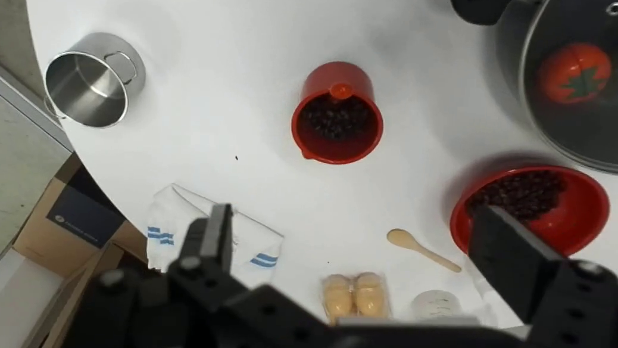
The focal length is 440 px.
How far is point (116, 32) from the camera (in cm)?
50.7
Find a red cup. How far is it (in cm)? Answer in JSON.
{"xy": [339, 81], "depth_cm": 42.4}
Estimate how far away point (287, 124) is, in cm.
55.0
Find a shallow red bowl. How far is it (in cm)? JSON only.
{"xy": [569, 226], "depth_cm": 54.3}
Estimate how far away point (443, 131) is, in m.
0.52
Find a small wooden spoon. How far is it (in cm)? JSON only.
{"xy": [400, 238], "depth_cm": 63.9}
